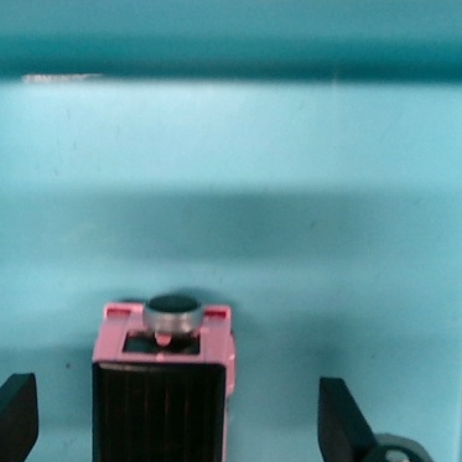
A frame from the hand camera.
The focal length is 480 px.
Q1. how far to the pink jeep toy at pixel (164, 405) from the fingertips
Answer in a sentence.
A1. That's about 1.2 cm.

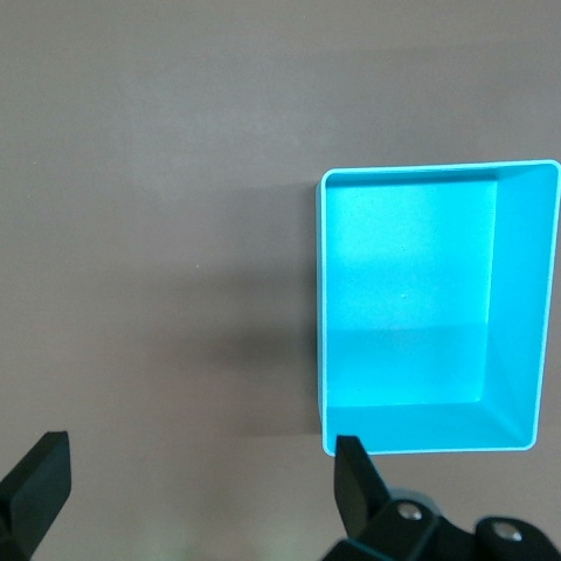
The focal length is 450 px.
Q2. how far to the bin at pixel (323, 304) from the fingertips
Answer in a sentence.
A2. That's about 34.0 cm.

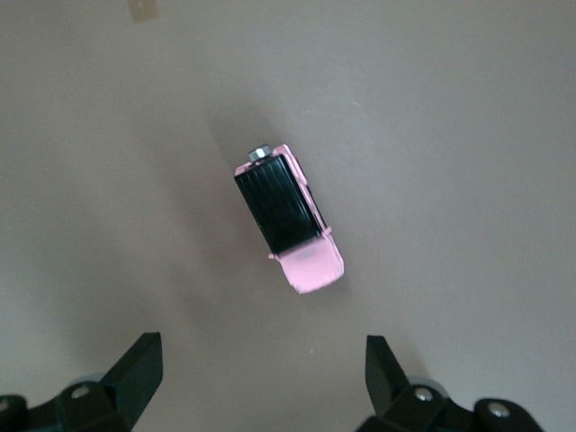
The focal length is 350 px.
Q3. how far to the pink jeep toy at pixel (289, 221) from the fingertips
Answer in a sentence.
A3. That's about 11.3 cm.

